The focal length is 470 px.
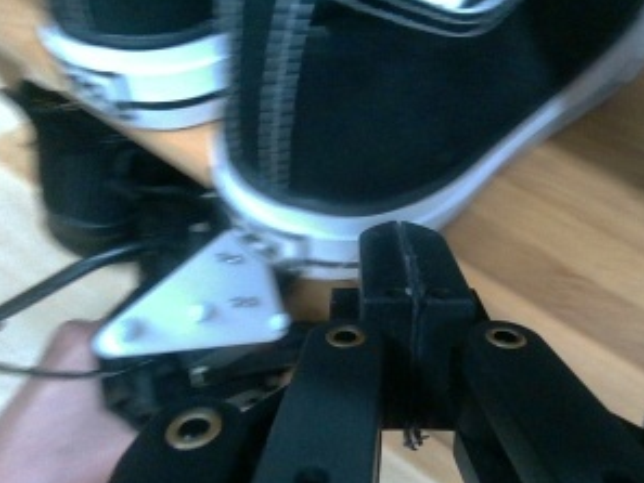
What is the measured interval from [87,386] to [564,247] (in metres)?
0.21

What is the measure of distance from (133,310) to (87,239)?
0.17m

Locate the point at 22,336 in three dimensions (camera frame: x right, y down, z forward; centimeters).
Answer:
(-19.5, 6.2, 31.9)

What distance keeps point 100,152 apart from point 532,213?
0.23m

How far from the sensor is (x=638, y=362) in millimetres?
130

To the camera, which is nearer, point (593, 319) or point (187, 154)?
point (593, 319)

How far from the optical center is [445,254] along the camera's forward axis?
0.305 feet

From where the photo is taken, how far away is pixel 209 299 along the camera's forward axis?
18.0 centimetres

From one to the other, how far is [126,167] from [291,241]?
129mm

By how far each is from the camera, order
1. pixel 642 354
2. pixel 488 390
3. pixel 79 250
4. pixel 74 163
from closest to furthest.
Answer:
1. pixel 488 390
2. pixel 642 354
3. pixel 74 163
4. pixel 79 250

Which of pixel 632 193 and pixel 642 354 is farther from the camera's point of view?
pixel 632 193

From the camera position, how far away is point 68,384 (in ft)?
0.74

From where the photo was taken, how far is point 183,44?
13.9 centimetres

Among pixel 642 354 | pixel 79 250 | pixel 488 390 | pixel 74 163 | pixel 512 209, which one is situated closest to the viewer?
pixel 488 390

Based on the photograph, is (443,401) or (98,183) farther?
(98,183)

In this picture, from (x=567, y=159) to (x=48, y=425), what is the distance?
25.2 centimetres

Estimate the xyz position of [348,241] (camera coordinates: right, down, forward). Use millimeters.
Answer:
(8, 0, 139)

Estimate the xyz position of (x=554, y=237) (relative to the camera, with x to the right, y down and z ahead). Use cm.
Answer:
(7.7, -0.1, 15.2)

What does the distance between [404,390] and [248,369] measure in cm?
14.3

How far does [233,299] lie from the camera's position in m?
0.19

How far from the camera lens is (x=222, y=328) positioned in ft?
0.58

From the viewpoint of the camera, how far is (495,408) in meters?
0.06

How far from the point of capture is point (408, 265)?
90mm
